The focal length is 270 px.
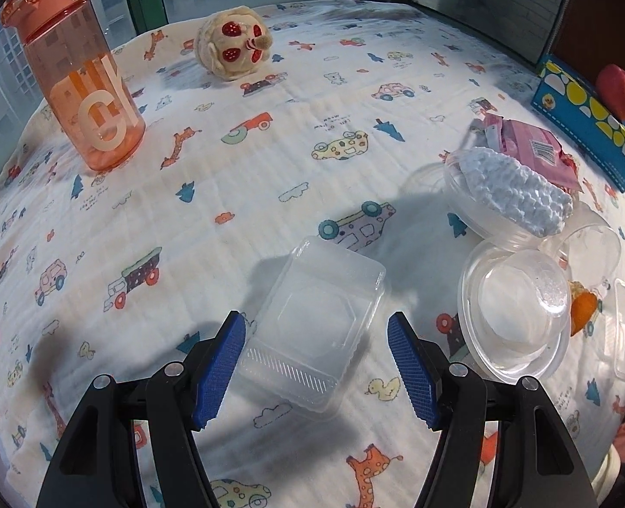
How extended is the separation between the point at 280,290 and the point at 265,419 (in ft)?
0.228

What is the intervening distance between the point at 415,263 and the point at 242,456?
0.471 ft

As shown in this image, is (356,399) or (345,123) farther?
(345,123)

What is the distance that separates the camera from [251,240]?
0.155m

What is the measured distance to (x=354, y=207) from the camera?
0.540ft

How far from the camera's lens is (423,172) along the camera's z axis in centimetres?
17.9

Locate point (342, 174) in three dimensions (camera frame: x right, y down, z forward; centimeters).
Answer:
(2.0, -5.4, 17.6)

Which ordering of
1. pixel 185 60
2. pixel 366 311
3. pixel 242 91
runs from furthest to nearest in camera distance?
pixel 185 60
pixel 242 91
pixel 366 311

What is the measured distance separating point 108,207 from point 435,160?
0.872 ft

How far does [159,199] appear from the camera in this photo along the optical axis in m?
0.170

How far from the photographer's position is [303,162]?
0.595 ft

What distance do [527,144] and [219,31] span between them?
0.968 ft

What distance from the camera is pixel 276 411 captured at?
0.114 m

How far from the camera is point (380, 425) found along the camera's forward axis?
11.0 centimetres

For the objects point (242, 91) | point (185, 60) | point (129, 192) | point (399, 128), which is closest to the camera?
point (129, 192)

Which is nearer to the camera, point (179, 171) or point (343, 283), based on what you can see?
point (343, 283)

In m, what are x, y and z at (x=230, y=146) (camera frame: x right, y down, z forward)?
(-0.065, -0.083, 0.190)

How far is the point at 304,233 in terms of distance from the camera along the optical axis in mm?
157

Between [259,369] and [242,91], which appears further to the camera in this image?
[242,91]

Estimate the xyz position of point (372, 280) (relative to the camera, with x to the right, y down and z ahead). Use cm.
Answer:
(3.3, 1.4, 14.4)

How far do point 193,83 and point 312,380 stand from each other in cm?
32.2

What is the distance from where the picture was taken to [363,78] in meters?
0.239
